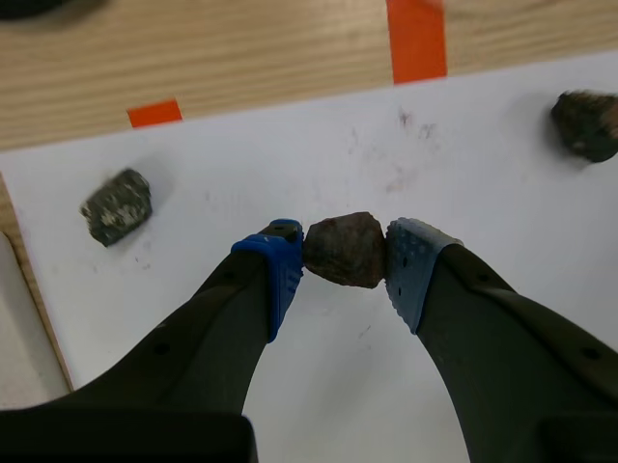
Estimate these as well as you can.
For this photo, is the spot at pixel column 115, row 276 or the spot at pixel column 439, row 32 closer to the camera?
spot at pixel column 439, row 32
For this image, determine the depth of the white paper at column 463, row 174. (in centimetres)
15.1
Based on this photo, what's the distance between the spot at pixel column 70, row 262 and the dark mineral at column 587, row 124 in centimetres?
20.7
